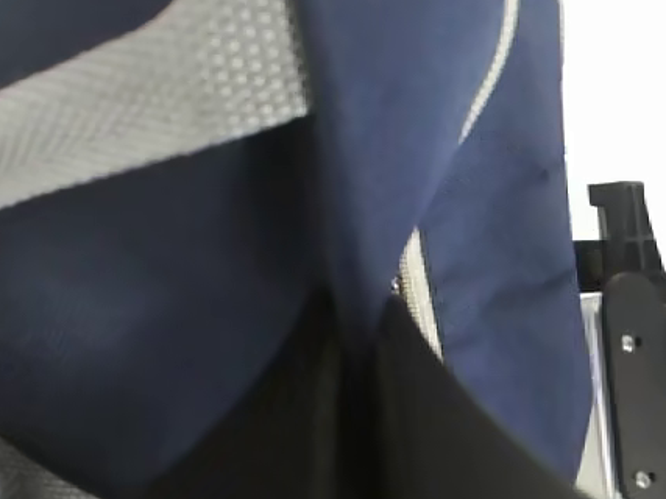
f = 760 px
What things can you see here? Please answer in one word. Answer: Fabric
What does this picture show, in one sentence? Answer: It shows a close-up of dark blue cloth with pale textured trim, beside a black part with screws on the right.
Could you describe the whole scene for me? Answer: Navy blue fabric fills most of the view, with a light grey textured band crossing the upper left and a pale trim or zipper-like line running down the middle. At the right edge there is a black mechanical-looking part with screws, set against a bright white background. The lower middle is dark and blurry.
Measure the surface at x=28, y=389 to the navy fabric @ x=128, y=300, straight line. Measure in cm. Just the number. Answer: 2.2
